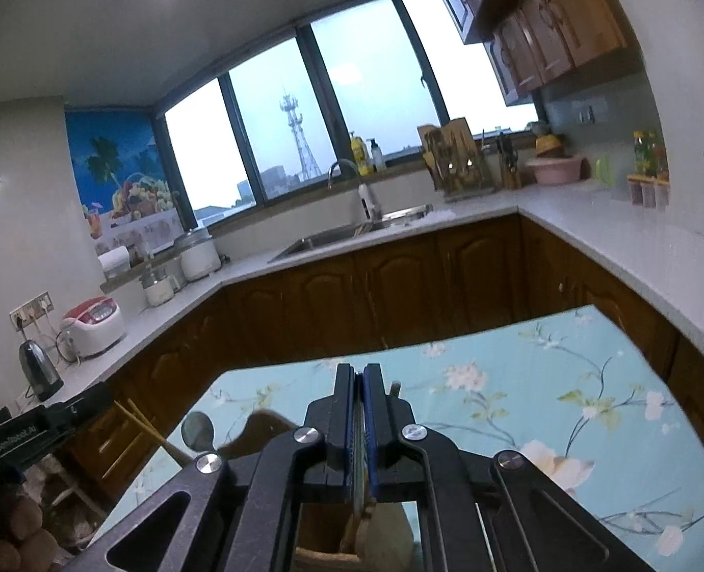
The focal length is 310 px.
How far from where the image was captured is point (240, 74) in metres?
2.043

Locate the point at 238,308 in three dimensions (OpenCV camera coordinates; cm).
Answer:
(-63.9, 12.6, 168.4)

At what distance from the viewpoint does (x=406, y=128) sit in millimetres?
2090

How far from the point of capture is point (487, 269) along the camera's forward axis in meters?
1.319

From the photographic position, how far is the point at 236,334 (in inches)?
68.06

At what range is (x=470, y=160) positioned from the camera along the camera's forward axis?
5.460ft

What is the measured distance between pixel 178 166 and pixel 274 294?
173.8 centimetres

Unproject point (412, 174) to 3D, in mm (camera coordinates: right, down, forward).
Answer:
(399, -739, 1957)

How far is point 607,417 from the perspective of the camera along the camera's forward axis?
235mm

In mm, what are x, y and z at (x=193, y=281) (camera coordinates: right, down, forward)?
(-1093, -33, 1971)

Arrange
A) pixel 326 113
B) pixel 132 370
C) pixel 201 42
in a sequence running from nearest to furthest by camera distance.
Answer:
1. pixel 132 370
2. pixel 201 42
3. pixel 326 113

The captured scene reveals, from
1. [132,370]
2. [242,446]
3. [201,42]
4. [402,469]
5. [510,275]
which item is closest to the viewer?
[402,469]

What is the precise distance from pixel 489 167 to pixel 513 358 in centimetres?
166.1

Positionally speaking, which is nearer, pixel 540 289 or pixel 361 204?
pixel 540 289

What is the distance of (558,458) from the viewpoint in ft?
0.744

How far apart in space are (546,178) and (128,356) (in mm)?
2054

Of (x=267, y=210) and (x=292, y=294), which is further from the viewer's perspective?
(x=267, y=210)

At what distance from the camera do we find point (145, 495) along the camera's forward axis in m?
0.327

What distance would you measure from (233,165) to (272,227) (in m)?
0.694

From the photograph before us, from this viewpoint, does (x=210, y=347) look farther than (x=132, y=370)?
Yes

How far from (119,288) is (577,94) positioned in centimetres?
276.0

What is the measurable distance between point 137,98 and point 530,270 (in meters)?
2.930

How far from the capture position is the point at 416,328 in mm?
1494
